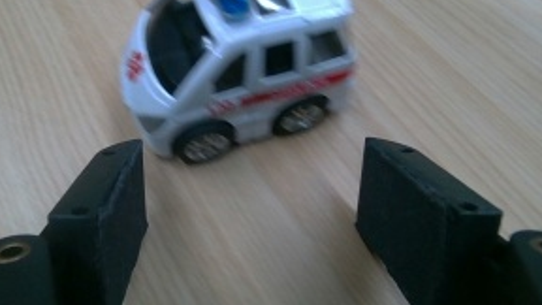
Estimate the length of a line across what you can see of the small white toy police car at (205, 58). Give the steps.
Physical size: about 5.7 cm
Edge pixels: (121, 85), (352, 12)
Size in the image = sqrt((352 - 121)^2 + (85 - 12)^2) = 242 px
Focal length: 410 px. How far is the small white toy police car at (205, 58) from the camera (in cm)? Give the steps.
Depth = focal length * physical size / size in the image = 410 * 5.7 / 242 = 9.7 cm
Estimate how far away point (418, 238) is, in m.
0.072
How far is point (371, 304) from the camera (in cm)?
9.9
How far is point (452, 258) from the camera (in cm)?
6.5
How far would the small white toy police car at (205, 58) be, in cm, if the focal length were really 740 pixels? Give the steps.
Depth = focal length * physical size / size in the image = 740 * 5.7 / 242 = 17.4 cm
